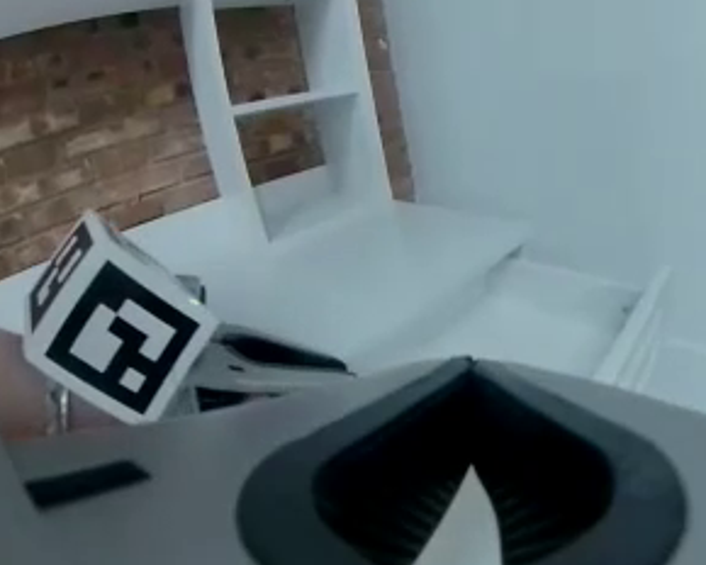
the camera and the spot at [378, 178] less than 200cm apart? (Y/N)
Y

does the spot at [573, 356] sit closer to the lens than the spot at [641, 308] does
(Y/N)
N

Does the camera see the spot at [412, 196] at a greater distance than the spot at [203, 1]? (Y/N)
Y

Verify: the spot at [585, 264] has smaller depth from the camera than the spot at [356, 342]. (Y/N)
N

